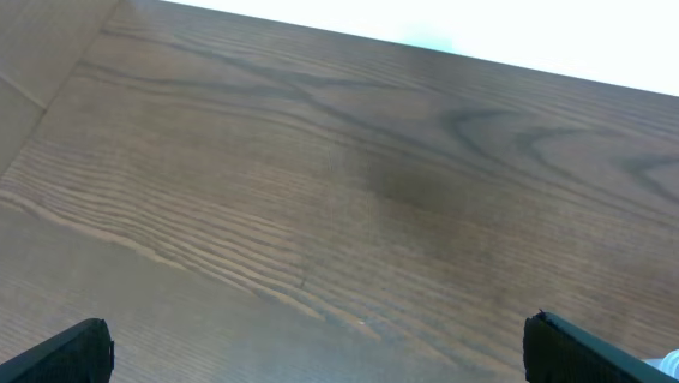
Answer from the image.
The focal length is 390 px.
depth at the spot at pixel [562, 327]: 0.079 metres
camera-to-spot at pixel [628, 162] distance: 0.423 metres
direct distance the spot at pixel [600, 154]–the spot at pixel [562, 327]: 0.429 metres
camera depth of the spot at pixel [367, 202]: 0.430 metres
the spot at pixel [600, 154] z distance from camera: 0.429 metres
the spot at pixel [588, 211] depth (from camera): 0.406 metres
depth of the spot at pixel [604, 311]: 0.368 metres
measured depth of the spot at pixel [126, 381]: 0.378 metres
